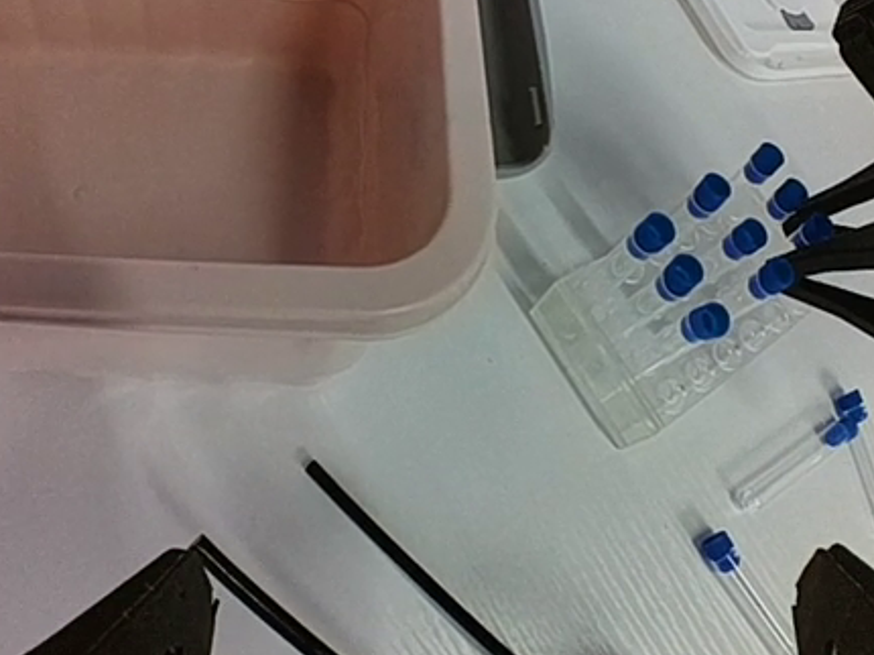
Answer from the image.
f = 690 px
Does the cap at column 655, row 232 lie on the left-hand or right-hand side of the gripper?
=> Right
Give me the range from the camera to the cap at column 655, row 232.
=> ~24.4 centimetres
